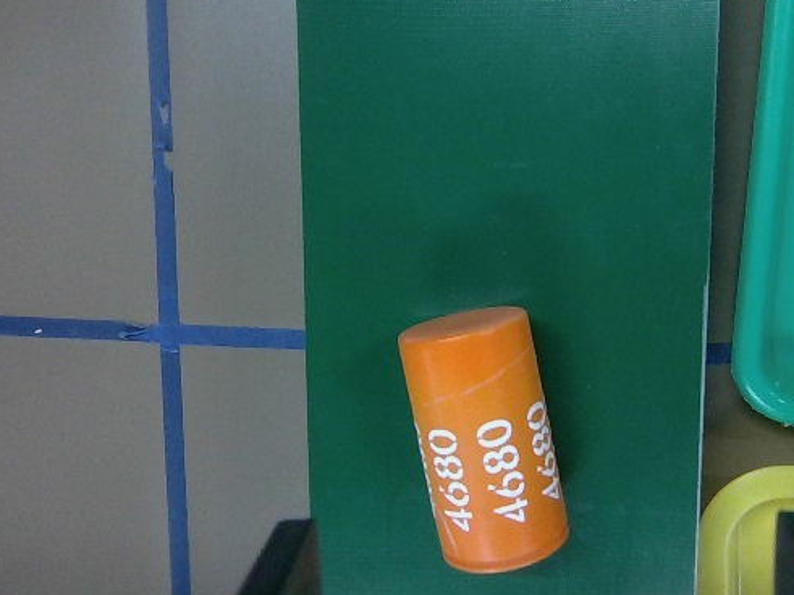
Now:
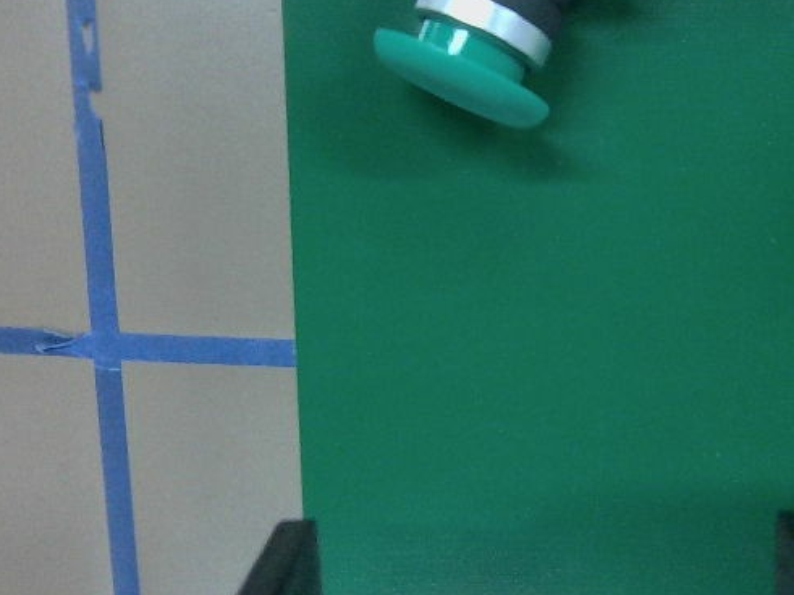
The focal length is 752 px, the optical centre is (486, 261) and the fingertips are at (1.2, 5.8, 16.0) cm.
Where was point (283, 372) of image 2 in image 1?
[299, 355]
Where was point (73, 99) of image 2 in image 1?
[152, 156]
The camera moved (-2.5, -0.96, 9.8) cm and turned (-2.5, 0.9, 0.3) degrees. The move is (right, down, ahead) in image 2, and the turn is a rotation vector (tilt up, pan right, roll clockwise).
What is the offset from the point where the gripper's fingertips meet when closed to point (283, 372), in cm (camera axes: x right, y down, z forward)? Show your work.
Match in image 1: (299, 355)
Lens distortion: small
With the camera's turn undone = (299, 355) rotated by (2.5, -0.9, -0.3) degrees = (288, 323)
Disparity in y = 323 - 372 = -49 px
Pixels from centre = 323 - 261 = 62 px
Depth = (focal length · move down - pixels from centre · move ahead) / disparity = (752 · (-0.96) - 62 · 9.8) / (-49) = (-721.92 - 607.6) / (-49) = -1329.52 / (-49) = 27.1 cm
Right of the camera = (x - centre x) · depth / focal length = (283 - 486) · 27.1 / 752 = -7.3 cm
Down from the camera = (y - centre y) · depth / focal length = (372 - 261) · 27.1 / 752 = 4.0 cm
From the fingertips = (right, down, depth) - fingertips = (-7.3, 4.0, 27.1) - (1.2, 5.8, 16.0) = (-8.5, -1.8, 11.1) cm
Between the fingers? no
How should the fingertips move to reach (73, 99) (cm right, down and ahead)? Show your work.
Match in image 1: (152, 156)
Lens distortion: small
With the camera's turn undone = (152, 156) rotated by (2.5, -0.9, -0.3) degrees = (135, 123)
Disparity in x = 135 - 73 = 62 px
Pixels from centre = 135 - 486 = -351 px
Depth = (focal length · move right - pixels from centre · move ahead) / disparity = (752 · (-2.5) - (-351) · 9.8) / 62 = (-1880 - (-3439.8)) / 62 = 1559.8 / 62 = 25.2 cm
Right of the camera = (x - centre x) · depth / focal length = (73 - 486) · 25.2 / 752 = -13.8 cm
Down from the camera = (y - centre y) · depth / focal length = (99 - 261) · 25.2 / 752 = -5.4 cm
From the fingertips = (right, down, depth) - fingertips = (-13.8, -5.4, 25.2) - (1.2, 5.8, 16.0) = (-15.0, -11.2, 9.2) cm
Between the fingers? no
